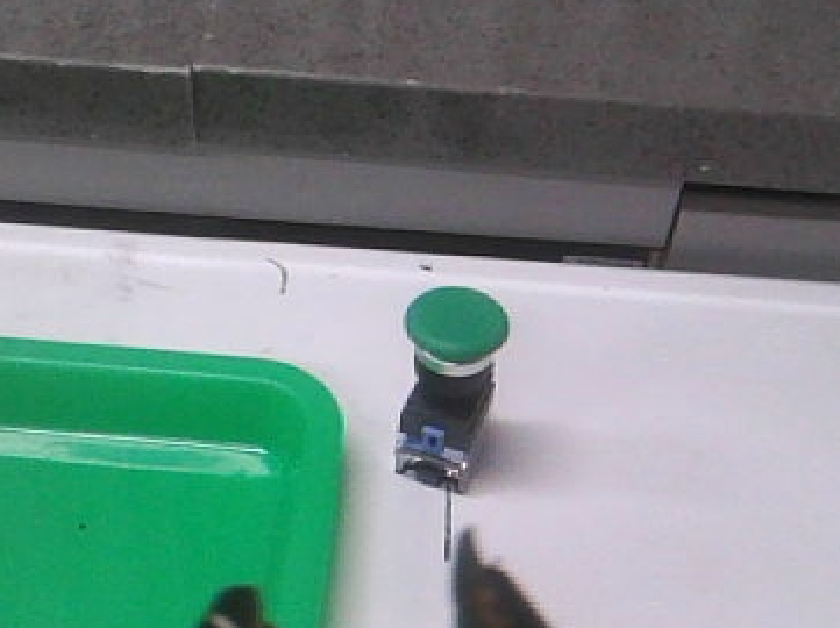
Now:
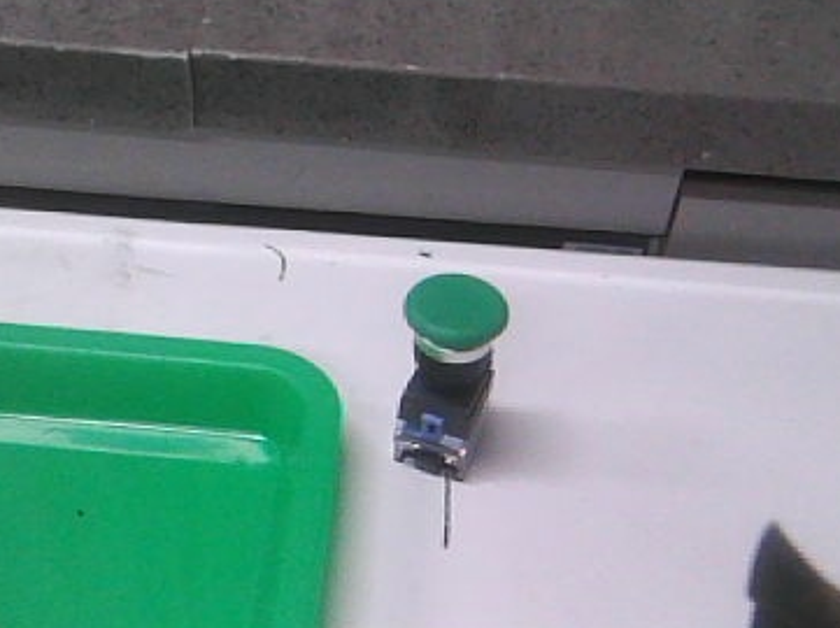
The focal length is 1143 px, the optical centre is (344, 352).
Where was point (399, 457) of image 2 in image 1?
[400, 469]
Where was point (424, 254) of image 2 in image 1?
[424, 267]
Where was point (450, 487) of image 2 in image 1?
[451, 500]
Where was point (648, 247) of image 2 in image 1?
[647, 260]
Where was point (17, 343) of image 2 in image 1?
[20, 357]
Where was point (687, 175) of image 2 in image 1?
[686, 188]
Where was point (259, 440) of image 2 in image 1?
[260, 453]
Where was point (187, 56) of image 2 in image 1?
[189, 72]
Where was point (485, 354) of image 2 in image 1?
[485, 367]
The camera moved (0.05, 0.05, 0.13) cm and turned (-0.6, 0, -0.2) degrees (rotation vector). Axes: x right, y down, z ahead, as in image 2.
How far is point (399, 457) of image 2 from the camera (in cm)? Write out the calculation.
Match in image 1: (400, 469)
Lens distortion: small
Corrected for the turn = (400, 469) rotated by (0.6, 0, 0.2) degrees = (400, 457)
Parallax in x = 400 - 399 = 1 px, too small to triangulate
Depth by eye ~ 45.0 cm
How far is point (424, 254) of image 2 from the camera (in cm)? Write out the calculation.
Match in image 1: (424, 267)
Lens distortion: small
Corrected for the turn = (424, 267) rotated by (0.6, 0, 0.2) degrees = (424, 255)
Parallax in y = 255 - 254 = 1 px, too small to triangulate
Depth by eye ~ 55.4 cm
